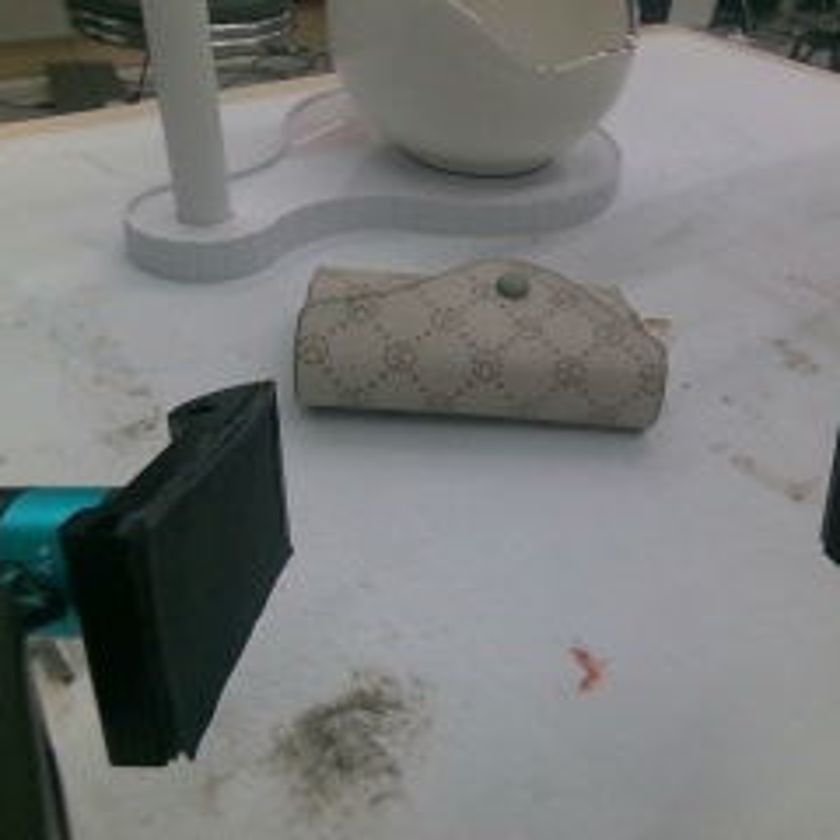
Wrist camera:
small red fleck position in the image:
589,670
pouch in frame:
yep
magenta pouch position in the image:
not in this picture
